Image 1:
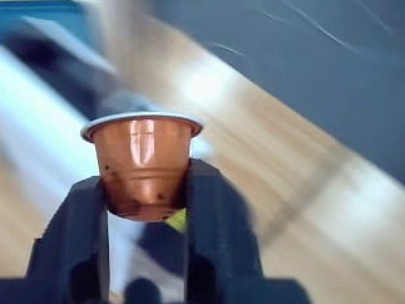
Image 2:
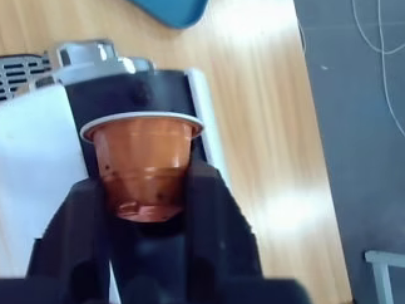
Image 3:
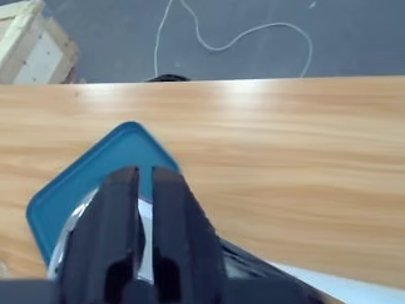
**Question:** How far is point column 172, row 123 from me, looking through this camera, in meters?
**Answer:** 0.574

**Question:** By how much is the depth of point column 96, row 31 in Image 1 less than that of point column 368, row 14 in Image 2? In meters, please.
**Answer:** 1.308

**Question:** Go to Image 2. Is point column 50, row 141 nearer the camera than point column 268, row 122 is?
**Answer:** Yes.

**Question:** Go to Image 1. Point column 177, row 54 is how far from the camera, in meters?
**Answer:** 0.667

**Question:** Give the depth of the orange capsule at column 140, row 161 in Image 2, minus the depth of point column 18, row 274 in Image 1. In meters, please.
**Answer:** -0.288

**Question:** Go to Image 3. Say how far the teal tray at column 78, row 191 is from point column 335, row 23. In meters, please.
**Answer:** 1.408

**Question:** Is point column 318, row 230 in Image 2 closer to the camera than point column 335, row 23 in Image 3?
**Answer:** Yes.

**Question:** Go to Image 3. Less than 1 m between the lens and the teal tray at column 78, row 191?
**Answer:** Yes.

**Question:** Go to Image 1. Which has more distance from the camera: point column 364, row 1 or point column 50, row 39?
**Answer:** point column 364, row 1

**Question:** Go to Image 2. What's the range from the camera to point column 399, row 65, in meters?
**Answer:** 2.072

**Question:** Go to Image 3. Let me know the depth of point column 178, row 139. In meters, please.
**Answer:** 0.554

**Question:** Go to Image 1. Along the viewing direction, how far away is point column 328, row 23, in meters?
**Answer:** 2.217

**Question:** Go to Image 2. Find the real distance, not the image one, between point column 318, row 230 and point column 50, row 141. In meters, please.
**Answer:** 0.436

